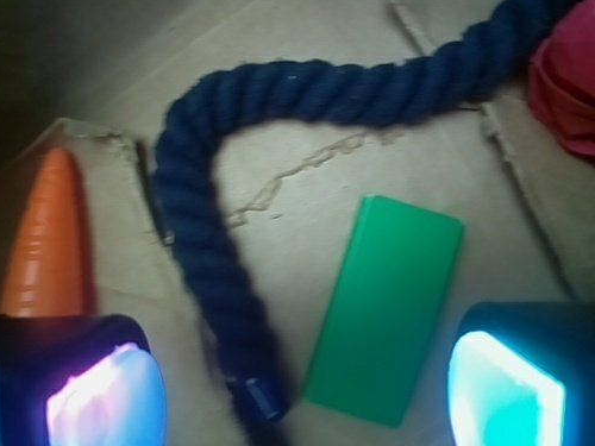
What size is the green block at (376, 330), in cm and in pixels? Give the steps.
Real span ≈ 6.0 cm
Opposite edges: (350, 414), (417, 207)
Span in pixels = √((417 - 350)² + (414 - 207)²) = 218 px
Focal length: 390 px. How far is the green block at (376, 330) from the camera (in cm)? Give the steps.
Depth = focal length · real span / span in pixels = 390 · 6.0 / 218 = 10.7 cm
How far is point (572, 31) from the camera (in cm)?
8.8
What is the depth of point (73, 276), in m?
0.127
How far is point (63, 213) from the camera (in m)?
0.127
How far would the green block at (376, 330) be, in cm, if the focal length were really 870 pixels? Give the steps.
Depth = focal length · real span / span in pixels = 870 · 6.0 / 218 = 23.9 cm
